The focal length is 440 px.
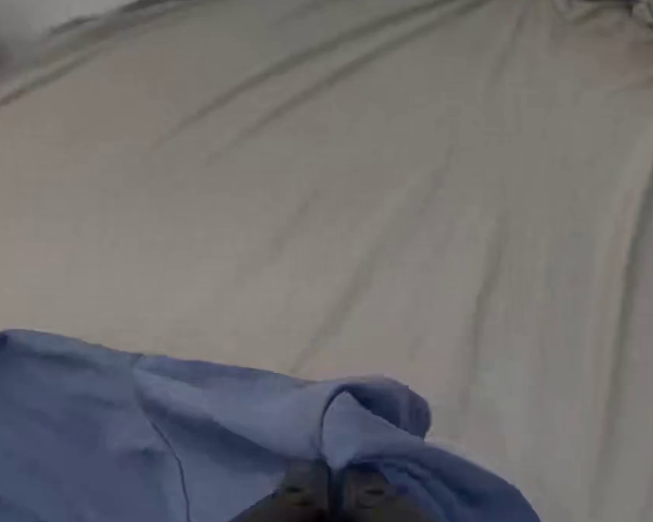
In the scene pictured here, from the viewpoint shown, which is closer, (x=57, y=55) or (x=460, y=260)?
(x=460, y=260)

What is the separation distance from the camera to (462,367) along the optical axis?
0.322 meters

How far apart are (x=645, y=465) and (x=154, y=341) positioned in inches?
16.66

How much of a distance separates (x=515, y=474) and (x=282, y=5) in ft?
3.230

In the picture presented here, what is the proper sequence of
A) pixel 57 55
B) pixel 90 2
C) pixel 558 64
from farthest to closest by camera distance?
pixel 90 2 > pixel 57 55 > pixel 558 64

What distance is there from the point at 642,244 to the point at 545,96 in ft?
0.930

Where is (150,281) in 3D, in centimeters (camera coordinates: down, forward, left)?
(1.9, 41.6, 17.7)

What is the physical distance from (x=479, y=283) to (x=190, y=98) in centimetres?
52.6

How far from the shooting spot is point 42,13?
1.159m

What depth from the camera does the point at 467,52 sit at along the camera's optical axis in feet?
2.130

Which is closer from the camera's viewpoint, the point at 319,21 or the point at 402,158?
the point at 402,158

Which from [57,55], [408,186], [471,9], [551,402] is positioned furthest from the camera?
[57,55]

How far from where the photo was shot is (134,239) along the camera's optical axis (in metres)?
0.459

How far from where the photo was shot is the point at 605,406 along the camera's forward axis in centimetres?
28.1

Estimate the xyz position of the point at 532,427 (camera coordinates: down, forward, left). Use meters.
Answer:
(0.121, 0.283, -0.152)

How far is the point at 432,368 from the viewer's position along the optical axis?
325mm

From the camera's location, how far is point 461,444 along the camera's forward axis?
0.935ft

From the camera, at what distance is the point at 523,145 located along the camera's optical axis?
48.1cm

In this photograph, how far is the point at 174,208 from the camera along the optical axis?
18.93 inches

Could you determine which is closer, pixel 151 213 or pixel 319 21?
pixel 151 213

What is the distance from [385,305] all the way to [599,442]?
0.680 feet

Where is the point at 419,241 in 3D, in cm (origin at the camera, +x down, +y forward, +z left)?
(-1.9, 40.6, -8.8)

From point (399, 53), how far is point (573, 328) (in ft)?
1.717
